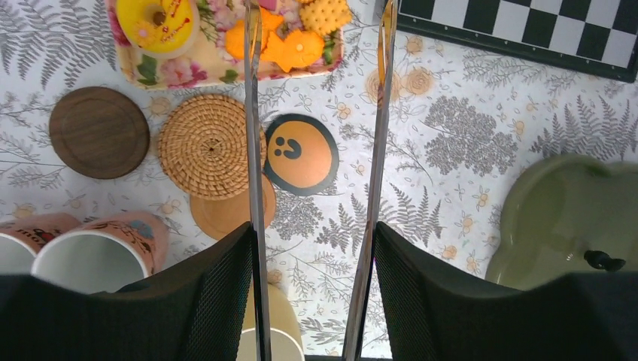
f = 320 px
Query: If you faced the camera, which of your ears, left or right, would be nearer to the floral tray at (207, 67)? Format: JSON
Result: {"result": "right"}
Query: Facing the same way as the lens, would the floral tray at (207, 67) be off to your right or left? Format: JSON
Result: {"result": "left"}
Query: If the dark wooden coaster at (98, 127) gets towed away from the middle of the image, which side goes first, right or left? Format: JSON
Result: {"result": "left"}
